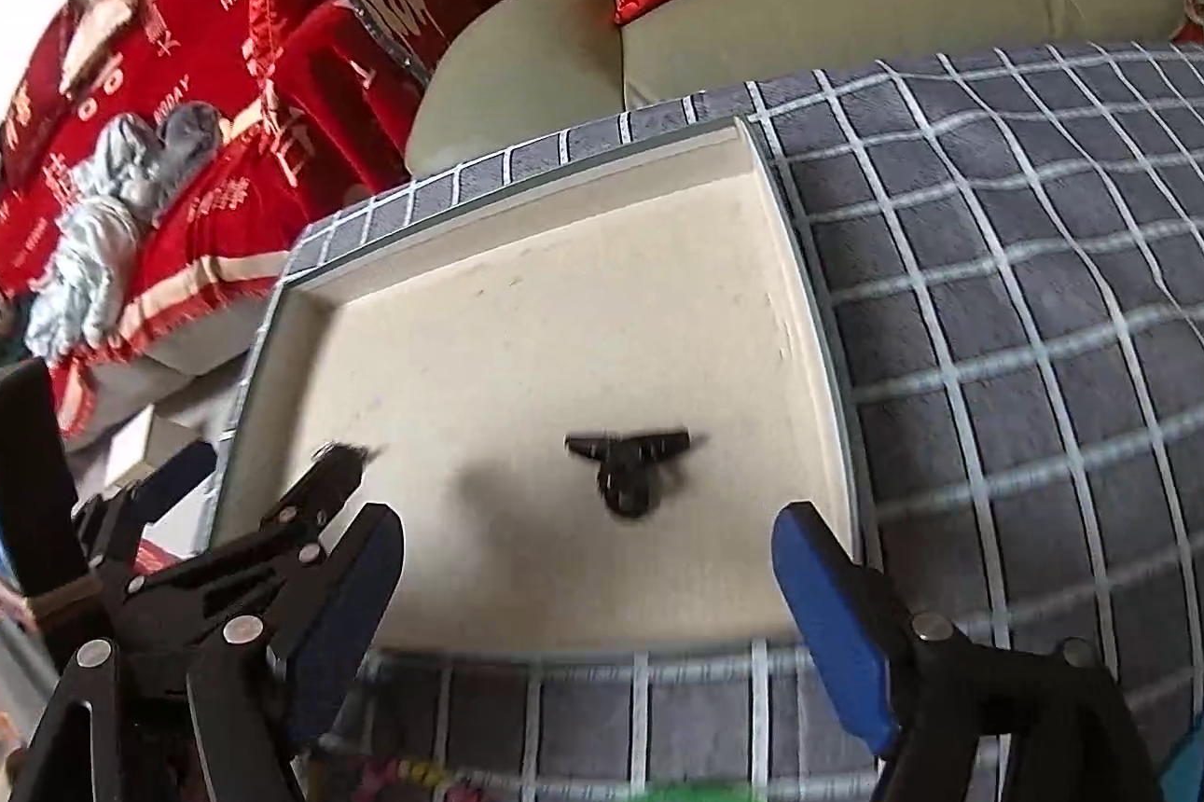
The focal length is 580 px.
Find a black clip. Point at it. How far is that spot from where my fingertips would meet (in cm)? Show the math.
Where the fingertips would meet: at (589, 521), depth ≈ 12.9 cm
Black clip: at (627, 468), depth ≈ 19.3 cm
Forward = object depth − fingertip depth = 19.3 − 12.9 = 6.4 cm
Right of the fingertips ≈ 1.3 cm
Down from the fingertips ≈ -0.1 cm
Straight-line distance = √(forward² + right² + down²) = √(6.4² + 1.3² + (-0.1)²) = 6.5 cm
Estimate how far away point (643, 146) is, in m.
0.252
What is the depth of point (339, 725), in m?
0.199
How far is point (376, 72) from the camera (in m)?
0.680
